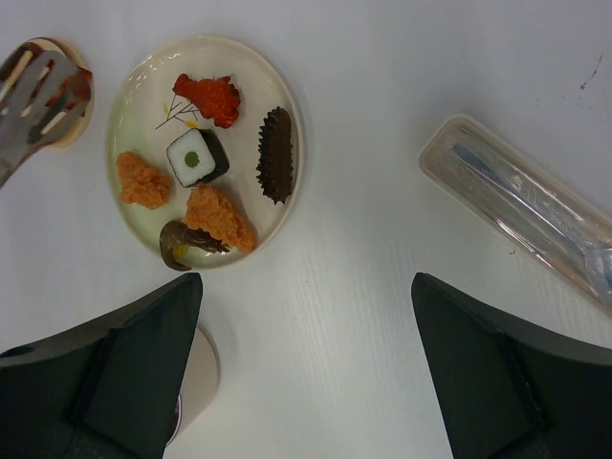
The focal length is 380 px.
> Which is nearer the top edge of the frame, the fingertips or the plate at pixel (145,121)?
the plate at pixel (145,121)
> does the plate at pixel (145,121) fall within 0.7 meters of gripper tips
yes
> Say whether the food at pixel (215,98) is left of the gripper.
yes
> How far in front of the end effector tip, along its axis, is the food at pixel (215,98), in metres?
around 0.200 meters
